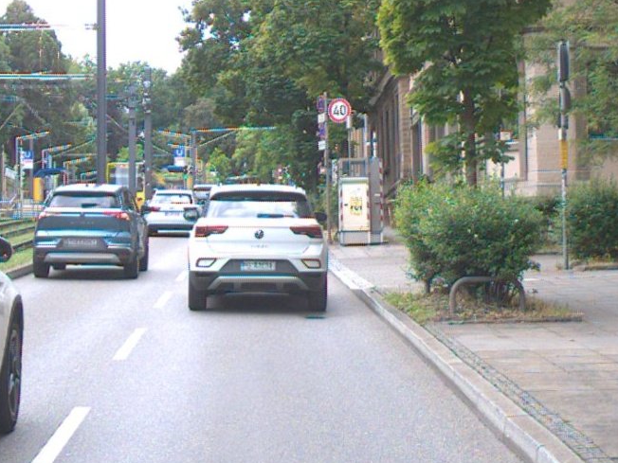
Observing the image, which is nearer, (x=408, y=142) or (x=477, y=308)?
(x=477, y=308)

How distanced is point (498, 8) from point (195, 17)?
44302mm

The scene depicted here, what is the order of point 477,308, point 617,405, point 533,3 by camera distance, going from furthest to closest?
point 533,3
point 477,308
point 617,405

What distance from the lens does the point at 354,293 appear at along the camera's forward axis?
22.6 m

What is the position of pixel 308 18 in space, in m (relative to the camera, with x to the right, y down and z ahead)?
(0.00, -5.35, 40.20)

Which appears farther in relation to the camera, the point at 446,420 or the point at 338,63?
the point at 338,63

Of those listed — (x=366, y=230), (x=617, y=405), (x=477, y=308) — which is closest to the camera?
(x=617, y=405)

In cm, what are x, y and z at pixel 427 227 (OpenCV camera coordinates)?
(128, -4, 1664)

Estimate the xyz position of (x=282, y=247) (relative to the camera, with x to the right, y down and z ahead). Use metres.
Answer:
(-0.32, 0.19, 18.41)

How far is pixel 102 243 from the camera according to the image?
82.1 feet

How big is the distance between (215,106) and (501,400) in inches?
1991

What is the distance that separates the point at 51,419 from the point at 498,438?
9.59 feet

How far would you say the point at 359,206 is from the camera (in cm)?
3780

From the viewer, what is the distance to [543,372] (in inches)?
450

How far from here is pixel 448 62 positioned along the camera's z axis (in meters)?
17.2

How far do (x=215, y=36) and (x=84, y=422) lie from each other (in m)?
52.8

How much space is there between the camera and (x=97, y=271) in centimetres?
2840

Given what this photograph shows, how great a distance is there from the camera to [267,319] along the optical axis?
59.1 feet

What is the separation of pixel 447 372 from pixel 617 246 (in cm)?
1247

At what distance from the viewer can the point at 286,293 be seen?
61.6ft

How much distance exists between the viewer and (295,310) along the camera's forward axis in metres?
19.4

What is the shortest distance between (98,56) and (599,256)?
29165 mm

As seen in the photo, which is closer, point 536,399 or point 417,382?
point 536,399
